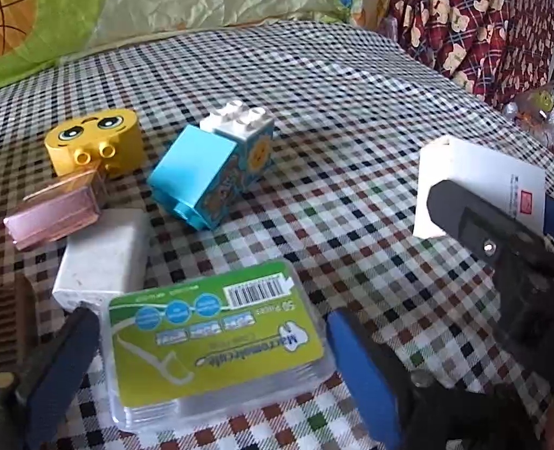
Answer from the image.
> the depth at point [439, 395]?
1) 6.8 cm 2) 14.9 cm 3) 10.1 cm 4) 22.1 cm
1
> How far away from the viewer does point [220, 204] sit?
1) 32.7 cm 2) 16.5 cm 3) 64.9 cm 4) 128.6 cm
2
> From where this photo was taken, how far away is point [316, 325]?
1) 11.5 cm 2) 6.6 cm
1
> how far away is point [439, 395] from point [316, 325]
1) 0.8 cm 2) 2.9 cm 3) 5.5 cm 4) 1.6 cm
3
